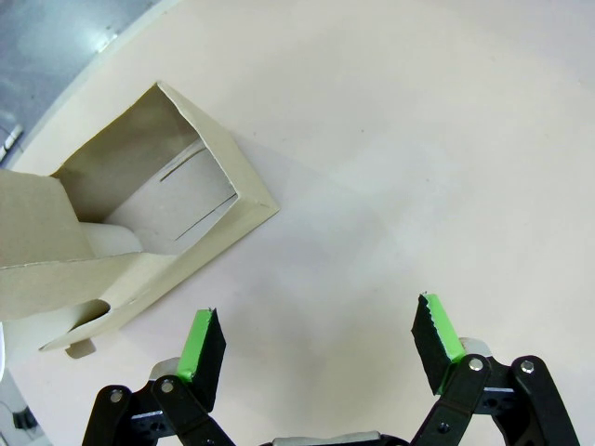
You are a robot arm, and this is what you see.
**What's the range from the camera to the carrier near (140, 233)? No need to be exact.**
It's about 0.26 meters away.

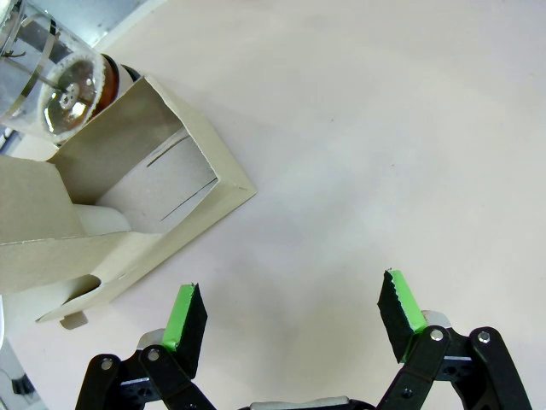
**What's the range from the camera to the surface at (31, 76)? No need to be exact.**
It's about 0.13 meters away.

